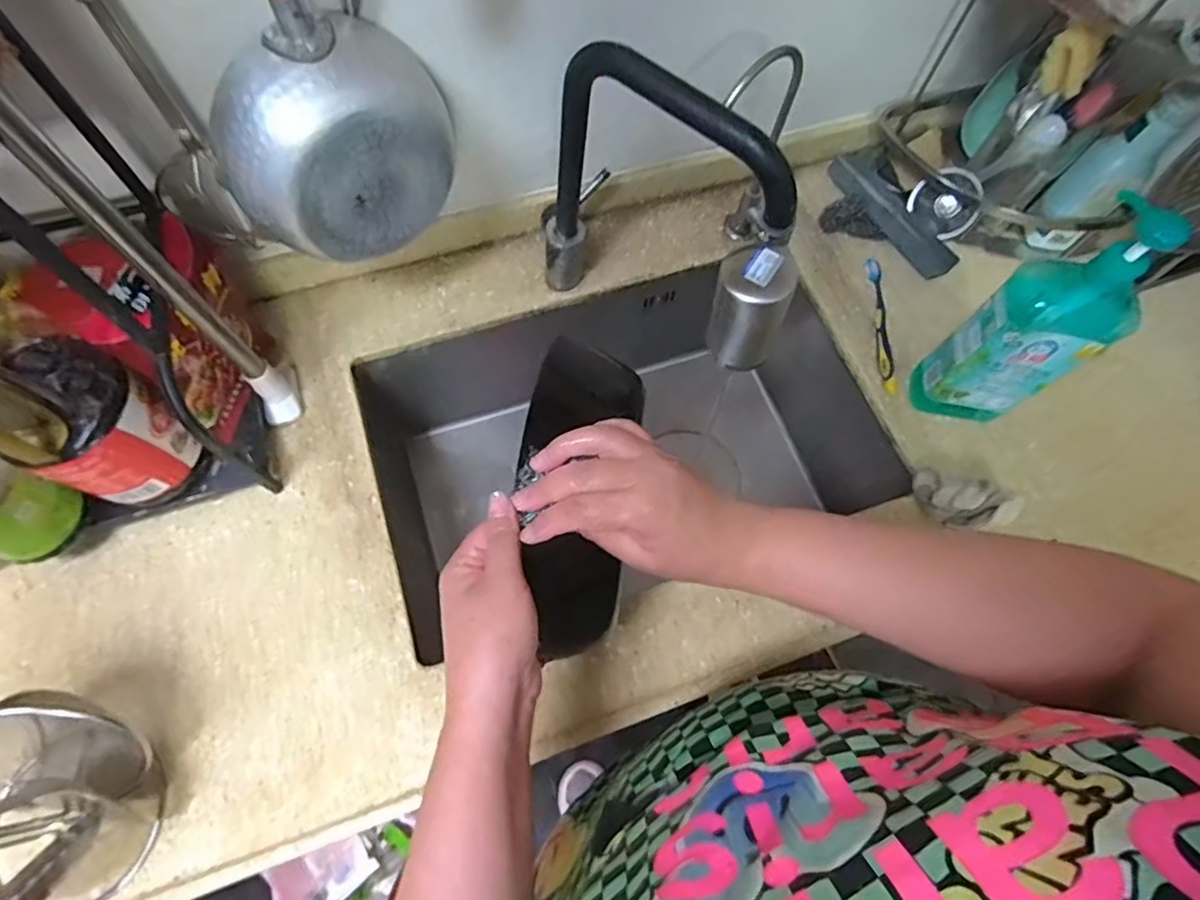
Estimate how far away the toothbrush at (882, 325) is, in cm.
72.4
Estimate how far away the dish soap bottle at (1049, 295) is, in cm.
56.7
